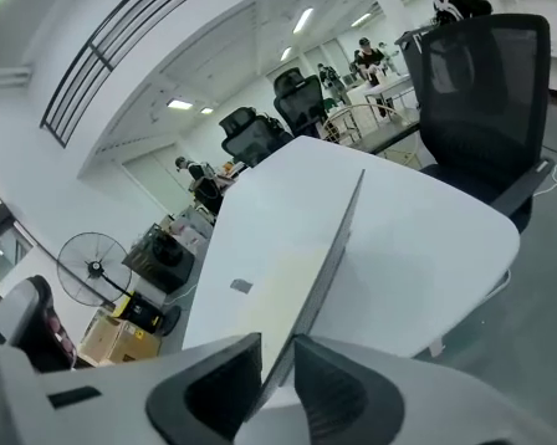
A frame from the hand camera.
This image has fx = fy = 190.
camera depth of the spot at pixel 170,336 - 165.5 centimeters.
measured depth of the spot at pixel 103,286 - 151.8 centimeters.
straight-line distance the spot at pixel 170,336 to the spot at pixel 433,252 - 234.0 centimeters.
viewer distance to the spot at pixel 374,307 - 18.9 centimeters.
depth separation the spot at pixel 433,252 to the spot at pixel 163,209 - 366.8 centimeters.
